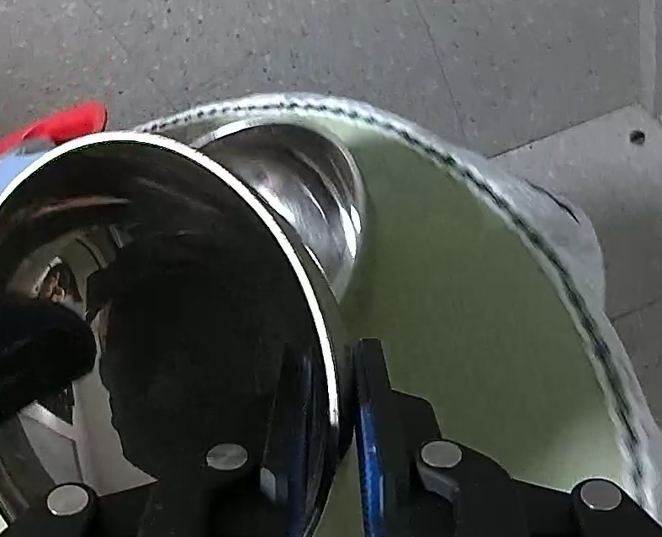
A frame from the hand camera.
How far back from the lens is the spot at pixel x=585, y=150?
1.24 meters
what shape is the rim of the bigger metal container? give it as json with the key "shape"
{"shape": "round"}
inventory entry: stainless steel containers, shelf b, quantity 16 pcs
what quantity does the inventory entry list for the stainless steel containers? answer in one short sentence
the entry lists 16 pcs.
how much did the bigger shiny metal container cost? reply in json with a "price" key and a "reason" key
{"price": null, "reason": "can't tell the price from a photo"}
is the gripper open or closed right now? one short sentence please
it's closed on the wall of the bigger metal container.
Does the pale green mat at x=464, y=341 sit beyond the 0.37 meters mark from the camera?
no
